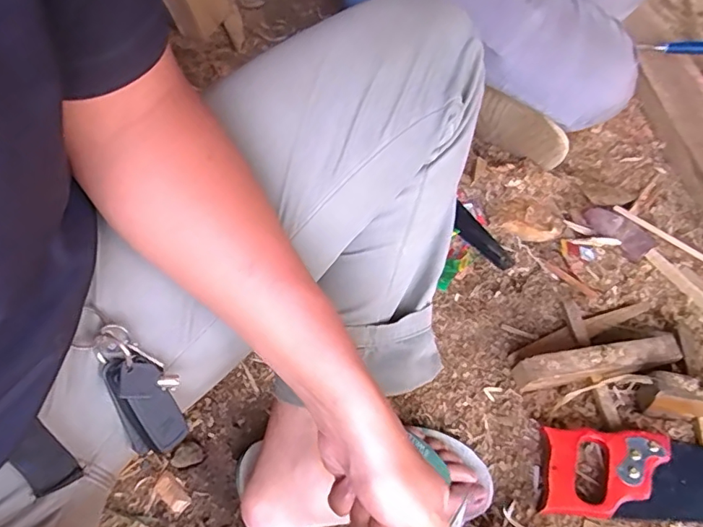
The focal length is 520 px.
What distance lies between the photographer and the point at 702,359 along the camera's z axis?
0.636 meters

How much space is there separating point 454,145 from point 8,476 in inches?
14.83

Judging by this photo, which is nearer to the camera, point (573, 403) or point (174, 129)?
point (174, 129)

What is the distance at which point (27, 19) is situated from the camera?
0.192 m

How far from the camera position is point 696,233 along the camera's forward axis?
769 millimetres

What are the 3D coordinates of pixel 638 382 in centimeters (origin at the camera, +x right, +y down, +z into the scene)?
(32.1, 13.4, 57.9)

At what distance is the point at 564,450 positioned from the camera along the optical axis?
0.554 meters

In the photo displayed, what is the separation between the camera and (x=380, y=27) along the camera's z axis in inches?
16.11

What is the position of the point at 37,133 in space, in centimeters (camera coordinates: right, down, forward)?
(-13.1, -5.4, 21.6)

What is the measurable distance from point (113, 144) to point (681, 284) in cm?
73.2

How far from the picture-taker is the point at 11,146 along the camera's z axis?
200 millimetres

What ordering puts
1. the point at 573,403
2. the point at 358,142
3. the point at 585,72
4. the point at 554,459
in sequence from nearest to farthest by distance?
the point at 358,142
the point at 554,459
the point at 573,403
the point at 585,72

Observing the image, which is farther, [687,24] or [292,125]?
[687,24]

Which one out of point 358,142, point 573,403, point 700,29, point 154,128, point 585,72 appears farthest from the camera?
point 700,29

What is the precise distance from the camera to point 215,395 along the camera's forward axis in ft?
1.978

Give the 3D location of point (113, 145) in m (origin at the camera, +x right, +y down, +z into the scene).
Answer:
(-0.138, -0.069, 0.300)

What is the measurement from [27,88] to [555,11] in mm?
783

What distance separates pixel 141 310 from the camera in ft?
1.170

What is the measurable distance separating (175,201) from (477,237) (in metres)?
0.547

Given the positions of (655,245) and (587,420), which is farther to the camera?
(655,245)

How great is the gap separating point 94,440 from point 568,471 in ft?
1.503

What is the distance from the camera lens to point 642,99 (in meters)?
0.977

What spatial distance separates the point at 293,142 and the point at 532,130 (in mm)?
612
